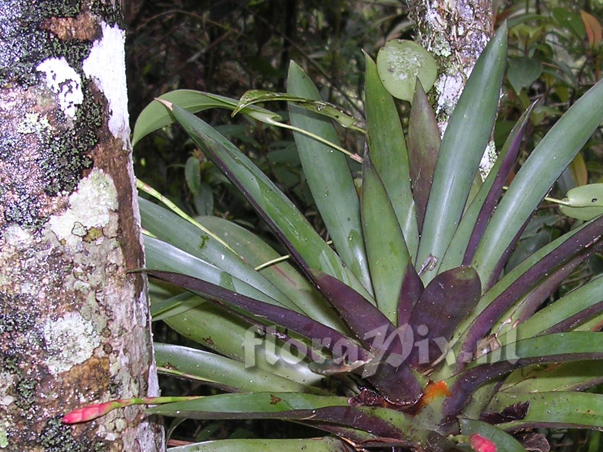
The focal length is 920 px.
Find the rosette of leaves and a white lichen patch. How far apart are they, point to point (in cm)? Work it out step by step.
Rosette of leaves: at (418, 348), depth ≈ 77.9 cm
White lichen patch: at (111, 77), depth ≈ 68.5 cm
Difference across the image ≈ 30.9 cm
Depth difference = 77.9 − 68.5 = 9.4 cm
Straight-line distance = √(difference across the image² + depth difference²) = √(30.9² + 9.4²) = 32.3 cm
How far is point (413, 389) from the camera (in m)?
0.79
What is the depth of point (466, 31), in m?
0.99
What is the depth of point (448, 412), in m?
0.80
